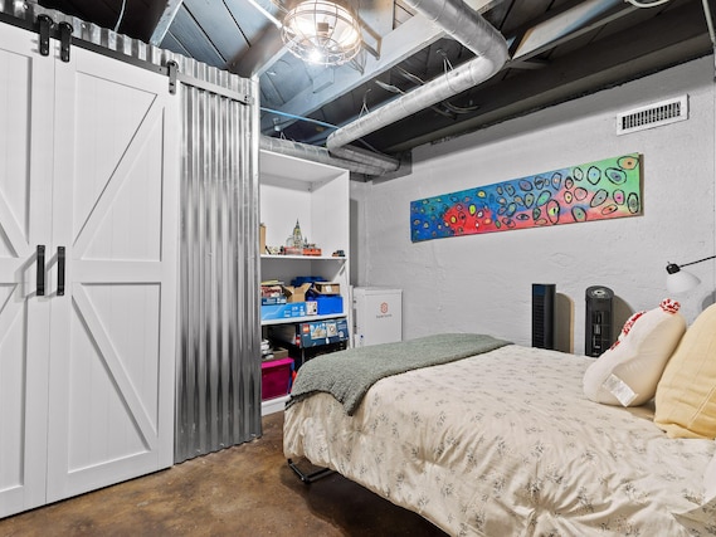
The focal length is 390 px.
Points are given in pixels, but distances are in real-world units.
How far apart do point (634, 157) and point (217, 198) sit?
8.84 ft

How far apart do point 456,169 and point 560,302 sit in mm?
1466

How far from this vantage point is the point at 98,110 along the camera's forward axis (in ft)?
6.74

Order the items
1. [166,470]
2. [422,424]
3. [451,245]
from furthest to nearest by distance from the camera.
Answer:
1. [451,245]
2. [166,470]
3. [422,424]

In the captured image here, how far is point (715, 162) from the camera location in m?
2.21

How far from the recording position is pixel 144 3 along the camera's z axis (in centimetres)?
223

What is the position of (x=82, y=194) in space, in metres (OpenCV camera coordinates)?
(-1.44, -0.39, 2.01)

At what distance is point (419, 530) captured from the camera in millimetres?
1731

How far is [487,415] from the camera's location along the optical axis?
1.41 m

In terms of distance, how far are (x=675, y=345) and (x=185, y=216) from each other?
2.47 meters

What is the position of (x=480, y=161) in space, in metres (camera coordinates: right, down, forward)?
(1.05, -0.92, 3.35)

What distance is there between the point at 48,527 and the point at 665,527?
2339 millimetres

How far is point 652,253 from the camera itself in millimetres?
2448

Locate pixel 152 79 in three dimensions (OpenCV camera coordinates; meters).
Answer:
(-1.19, -1.09, 2.23)

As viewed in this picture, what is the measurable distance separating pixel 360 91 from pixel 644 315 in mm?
2616

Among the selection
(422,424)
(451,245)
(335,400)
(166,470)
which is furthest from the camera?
(451,245)

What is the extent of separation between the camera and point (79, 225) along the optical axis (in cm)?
200

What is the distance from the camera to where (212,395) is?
246 centimetres

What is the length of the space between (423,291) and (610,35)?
235 centimetres

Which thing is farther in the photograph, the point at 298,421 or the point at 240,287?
the point at 240,287

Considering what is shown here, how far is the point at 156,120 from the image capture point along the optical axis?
2.24 metres

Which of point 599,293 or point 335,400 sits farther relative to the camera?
point 599,293

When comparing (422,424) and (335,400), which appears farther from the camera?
(335,400)
